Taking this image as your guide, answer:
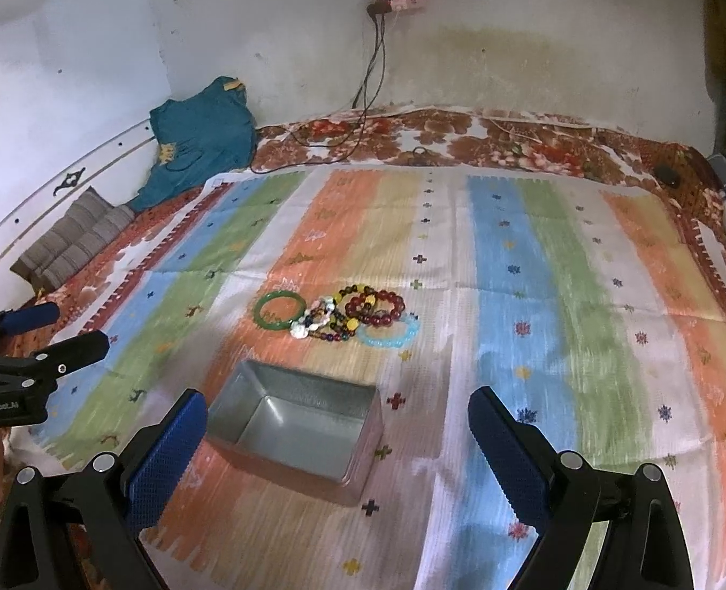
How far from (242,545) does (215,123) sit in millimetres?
1193

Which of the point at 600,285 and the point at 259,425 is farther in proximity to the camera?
the point at 600,285

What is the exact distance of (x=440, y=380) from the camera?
1.094 ft

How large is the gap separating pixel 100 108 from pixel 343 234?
1.087 meters

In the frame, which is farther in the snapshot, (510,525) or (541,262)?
(541,262)

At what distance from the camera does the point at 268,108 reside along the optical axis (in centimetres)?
105.6

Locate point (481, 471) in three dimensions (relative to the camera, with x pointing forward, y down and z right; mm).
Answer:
(253, 158, 109)

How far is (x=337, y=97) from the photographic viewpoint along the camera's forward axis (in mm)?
973

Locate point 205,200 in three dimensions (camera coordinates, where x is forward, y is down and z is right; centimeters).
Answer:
(79.0, -25.8, -42.1)

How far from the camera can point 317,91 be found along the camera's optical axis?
38.29 inches

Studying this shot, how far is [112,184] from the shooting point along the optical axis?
0.856 m

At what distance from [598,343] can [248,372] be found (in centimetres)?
41.1

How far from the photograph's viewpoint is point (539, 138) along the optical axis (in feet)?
2.448

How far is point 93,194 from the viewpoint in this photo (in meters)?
0.763

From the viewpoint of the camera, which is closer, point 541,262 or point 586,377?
point 586,377

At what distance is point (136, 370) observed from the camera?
379mm

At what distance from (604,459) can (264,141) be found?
115.3cm

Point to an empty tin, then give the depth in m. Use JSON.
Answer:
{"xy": [291, 431], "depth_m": 0.307}

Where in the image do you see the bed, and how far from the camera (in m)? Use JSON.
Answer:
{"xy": [558, 297], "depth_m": 0.396}
